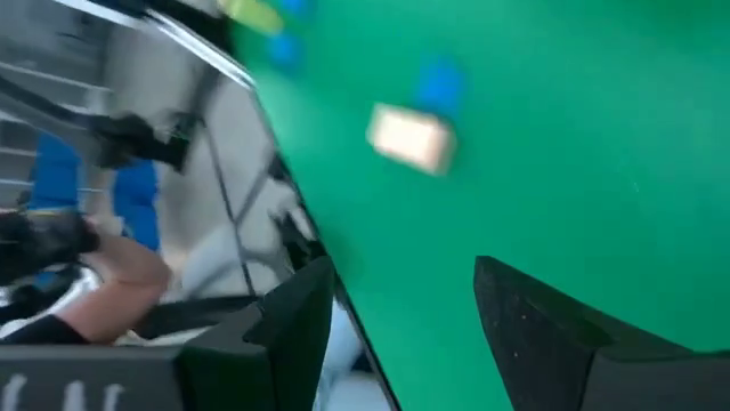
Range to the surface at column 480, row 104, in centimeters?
Somewhere near 23.5cm.
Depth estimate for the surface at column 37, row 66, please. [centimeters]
Roughly 351.4cm.
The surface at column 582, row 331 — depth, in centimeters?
The depth is 6.2cm.
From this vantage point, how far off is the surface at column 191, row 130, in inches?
I'd say 25.8in.
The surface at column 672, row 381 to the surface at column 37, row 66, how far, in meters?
I'd say 4.923m.
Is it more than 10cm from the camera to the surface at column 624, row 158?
yes
